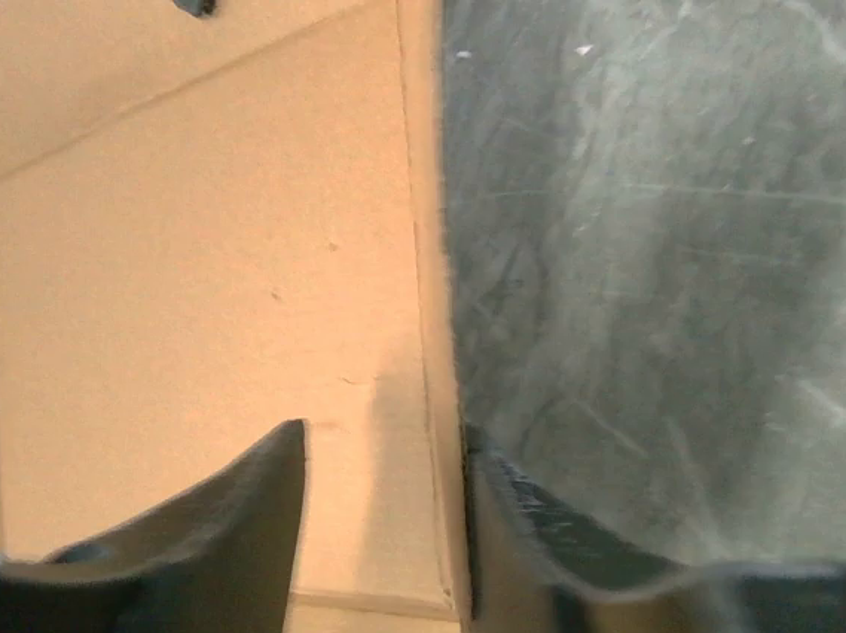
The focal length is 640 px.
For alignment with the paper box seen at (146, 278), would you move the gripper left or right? left
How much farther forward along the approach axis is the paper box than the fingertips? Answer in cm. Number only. 9.4
